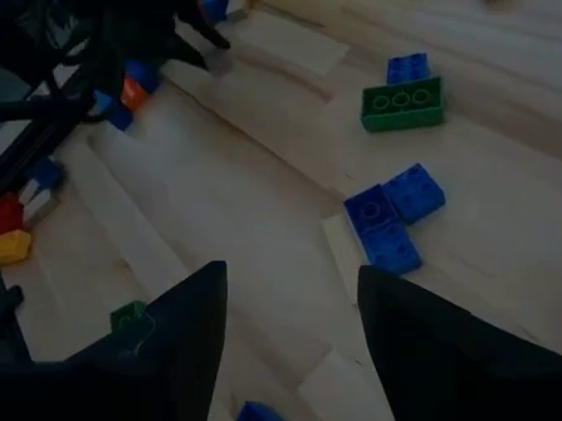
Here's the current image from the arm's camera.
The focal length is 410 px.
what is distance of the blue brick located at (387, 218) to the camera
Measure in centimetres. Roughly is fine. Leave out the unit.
30
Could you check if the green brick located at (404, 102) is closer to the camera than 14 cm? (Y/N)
N
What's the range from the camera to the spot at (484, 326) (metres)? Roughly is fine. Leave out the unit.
0.07
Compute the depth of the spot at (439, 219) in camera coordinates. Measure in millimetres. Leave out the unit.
310
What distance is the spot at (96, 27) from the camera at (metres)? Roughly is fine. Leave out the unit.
0.35
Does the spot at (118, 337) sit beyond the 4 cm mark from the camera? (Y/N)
Y
